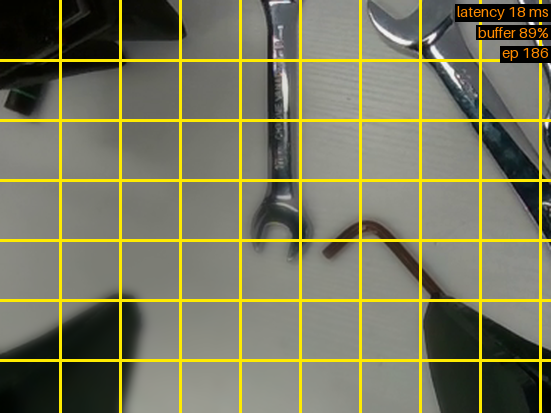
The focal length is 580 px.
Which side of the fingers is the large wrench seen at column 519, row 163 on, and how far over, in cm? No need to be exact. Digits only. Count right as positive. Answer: 12
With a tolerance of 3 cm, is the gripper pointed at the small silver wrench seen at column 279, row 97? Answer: No
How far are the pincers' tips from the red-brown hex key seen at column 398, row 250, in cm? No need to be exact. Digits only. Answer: 16
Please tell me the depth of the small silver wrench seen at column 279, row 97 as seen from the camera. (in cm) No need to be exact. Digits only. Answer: 32
